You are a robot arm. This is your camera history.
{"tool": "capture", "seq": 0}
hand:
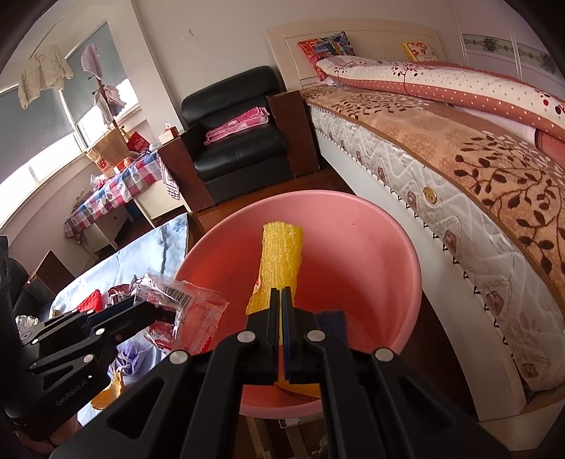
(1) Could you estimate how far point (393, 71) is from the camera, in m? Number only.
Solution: 0.56
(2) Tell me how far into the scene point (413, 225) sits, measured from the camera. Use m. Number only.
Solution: 0.50
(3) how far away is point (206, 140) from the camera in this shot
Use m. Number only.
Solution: 1.33
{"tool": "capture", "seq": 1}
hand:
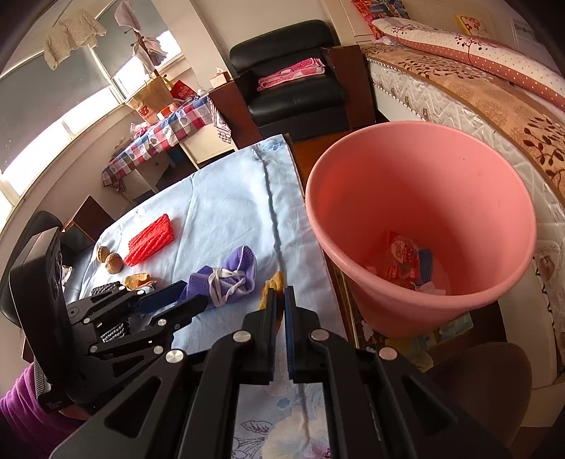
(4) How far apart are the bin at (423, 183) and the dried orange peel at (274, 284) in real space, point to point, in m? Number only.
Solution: 0.25
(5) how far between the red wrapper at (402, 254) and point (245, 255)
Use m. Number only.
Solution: 0.26
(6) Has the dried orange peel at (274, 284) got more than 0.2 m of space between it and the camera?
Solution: no
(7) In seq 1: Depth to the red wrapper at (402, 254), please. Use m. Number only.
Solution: 0.31
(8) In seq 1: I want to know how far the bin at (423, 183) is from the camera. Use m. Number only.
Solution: 0.24
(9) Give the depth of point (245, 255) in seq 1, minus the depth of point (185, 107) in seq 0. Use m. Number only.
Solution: -1.20
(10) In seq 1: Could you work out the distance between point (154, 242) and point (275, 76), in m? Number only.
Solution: 1.46
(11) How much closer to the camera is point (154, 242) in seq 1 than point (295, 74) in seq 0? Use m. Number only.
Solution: 1.06
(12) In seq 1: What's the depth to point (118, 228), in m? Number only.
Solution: 0.39
